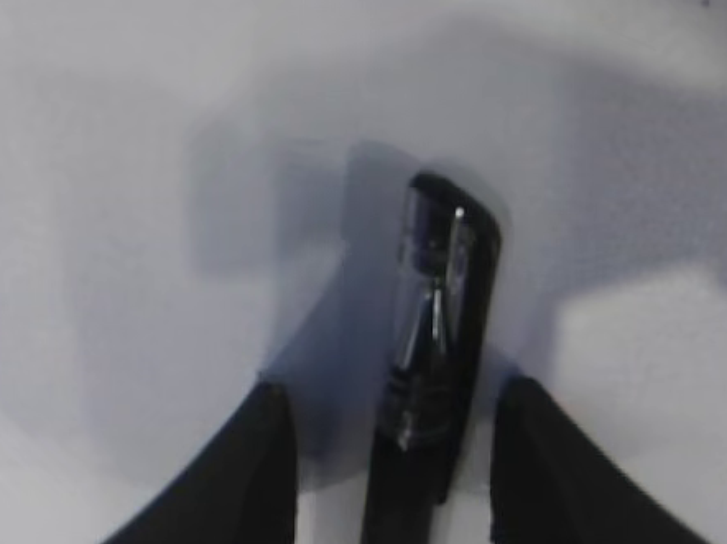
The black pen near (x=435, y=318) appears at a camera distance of 10.7cm.
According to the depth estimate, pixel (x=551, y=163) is 10.2cm from the camera.
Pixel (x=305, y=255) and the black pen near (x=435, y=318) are 1.9cm apart.
